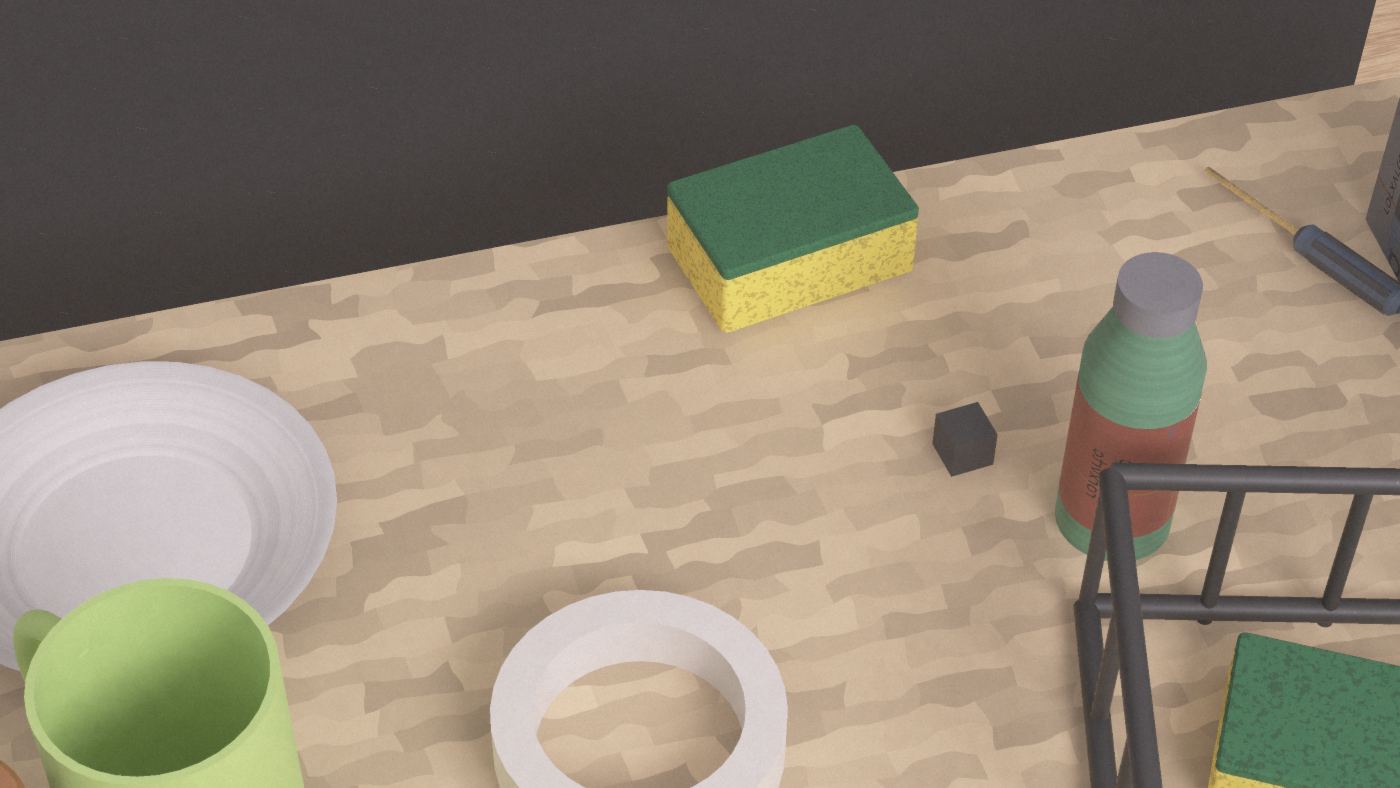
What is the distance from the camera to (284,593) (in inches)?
37.45

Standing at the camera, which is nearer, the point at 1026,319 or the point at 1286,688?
the point at 1286,688

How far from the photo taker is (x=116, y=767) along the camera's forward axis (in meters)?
0.889

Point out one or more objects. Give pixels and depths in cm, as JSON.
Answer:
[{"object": "block", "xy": [964, 439], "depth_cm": 100.6}, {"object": "plate", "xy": [157, 490], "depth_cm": 100.4}]

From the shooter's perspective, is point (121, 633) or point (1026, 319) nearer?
point (121, 633)

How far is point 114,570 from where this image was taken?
978 mm

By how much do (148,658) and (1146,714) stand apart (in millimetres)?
332

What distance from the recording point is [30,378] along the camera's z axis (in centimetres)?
104.8

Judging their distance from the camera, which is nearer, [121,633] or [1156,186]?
[121,633]

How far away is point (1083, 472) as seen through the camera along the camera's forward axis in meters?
0.963

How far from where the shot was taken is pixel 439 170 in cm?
124.7

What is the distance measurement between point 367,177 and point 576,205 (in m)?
0.112

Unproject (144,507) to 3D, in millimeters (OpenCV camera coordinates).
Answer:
(-216, 44, 998)

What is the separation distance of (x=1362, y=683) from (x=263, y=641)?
15.33 inches

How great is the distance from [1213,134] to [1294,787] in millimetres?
363

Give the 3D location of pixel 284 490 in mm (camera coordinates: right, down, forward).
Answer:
(-161, 37, 994)

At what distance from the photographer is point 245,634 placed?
2.752 ft

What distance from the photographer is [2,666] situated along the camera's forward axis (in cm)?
95.2
